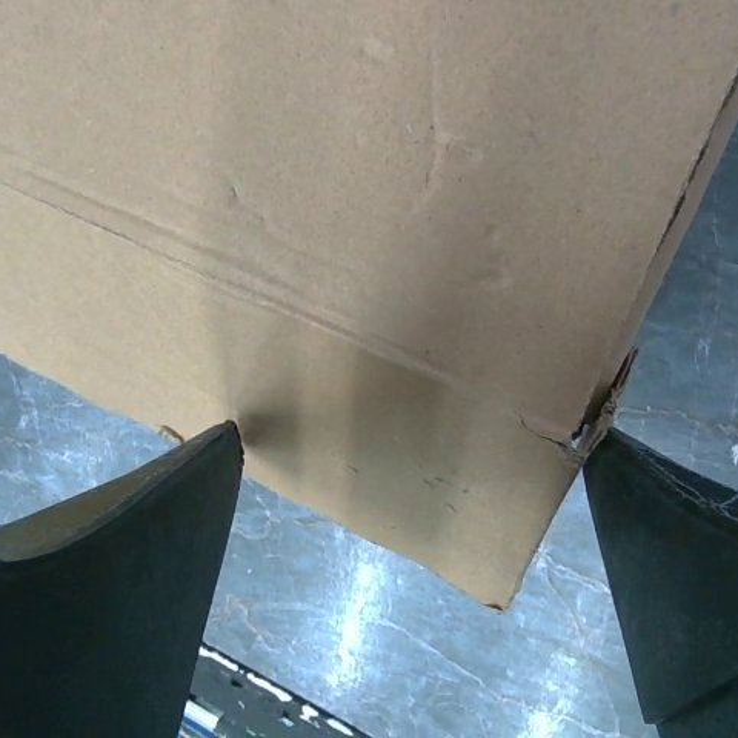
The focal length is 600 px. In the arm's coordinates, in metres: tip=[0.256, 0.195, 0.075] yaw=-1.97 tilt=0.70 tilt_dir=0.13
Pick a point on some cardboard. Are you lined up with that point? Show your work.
Cardboard: at (374, 231)
Going straight down, the gripper lands at: (409, 438)
Offset right in the image: about 0.003 m
Offset up in the image: about 0.052 m
Image right, in the arm's axes = (cos(yaw), sin(yaw)) = (cos(-1.97), sin(-1.97)) = (-0.389, -0.921)
Image up, in the arm's axes = (-sin(yaw), cos(yaw)) = (0.921, -0.389)
Move = offset right * image right + offset up * image up = 0.003 * (-0.389, -0.921) + 0.052 * (0.921, -0.389) = (0.047, -0.023) m
New position = tip + move = (0.256, 0.195) + (0.047, -0.023) = (0.303, 0.172) m
Distance to move = sqrt(0.047^2 + (-0.023)^2) = 0.052 m
Lined up (within 0.02 m)? 0.052 >= 0.02, so no
